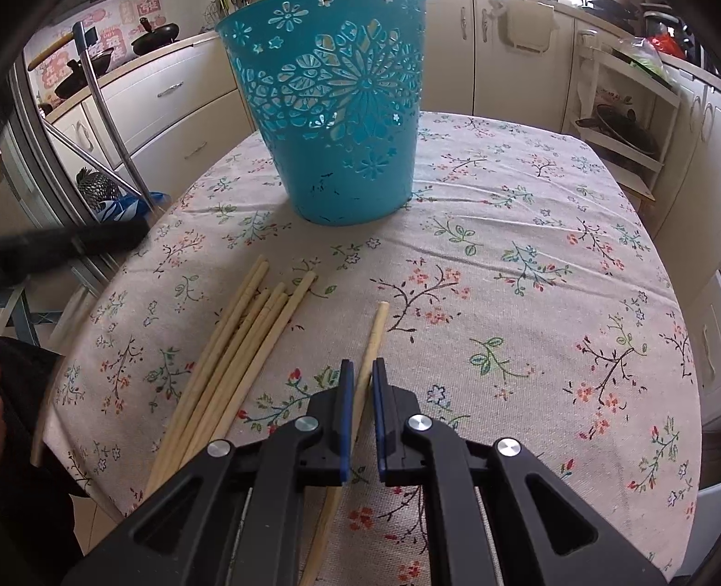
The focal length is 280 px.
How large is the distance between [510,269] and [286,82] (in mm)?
166

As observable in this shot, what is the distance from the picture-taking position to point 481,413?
11.0cm

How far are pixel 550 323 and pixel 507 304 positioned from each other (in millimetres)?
28

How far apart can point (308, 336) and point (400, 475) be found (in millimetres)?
95

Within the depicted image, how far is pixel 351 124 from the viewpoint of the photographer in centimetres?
13.7

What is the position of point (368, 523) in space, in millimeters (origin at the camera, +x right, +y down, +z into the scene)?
(3, 93, 86)

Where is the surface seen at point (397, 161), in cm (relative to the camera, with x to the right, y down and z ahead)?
(2.4, -8.6, 17.0)

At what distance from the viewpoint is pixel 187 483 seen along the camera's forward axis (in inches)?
1.92

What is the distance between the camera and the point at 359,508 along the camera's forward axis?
0.09 meters

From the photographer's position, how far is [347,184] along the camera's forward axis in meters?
0.17

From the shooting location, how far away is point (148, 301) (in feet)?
0.58

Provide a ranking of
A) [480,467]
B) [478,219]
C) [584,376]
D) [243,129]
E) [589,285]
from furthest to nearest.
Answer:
[243,129], [478,219], [589,285], [584,376], [480,467]

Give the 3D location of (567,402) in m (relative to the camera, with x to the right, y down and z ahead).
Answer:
(0.100, 0.052, 0.102)

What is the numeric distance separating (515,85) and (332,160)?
1.07 m

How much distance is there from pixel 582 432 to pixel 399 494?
91 millimetres

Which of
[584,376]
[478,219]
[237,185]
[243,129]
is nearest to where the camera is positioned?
[584,376]

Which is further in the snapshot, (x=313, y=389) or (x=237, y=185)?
(x=237, y=185)

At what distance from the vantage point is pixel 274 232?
205 mm

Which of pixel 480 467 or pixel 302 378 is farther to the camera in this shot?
pixel 302 378

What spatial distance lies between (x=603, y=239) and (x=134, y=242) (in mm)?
442

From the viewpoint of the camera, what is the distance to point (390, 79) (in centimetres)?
12.1

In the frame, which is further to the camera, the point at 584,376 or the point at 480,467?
the point at 584,376

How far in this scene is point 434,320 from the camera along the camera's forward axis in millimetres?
143
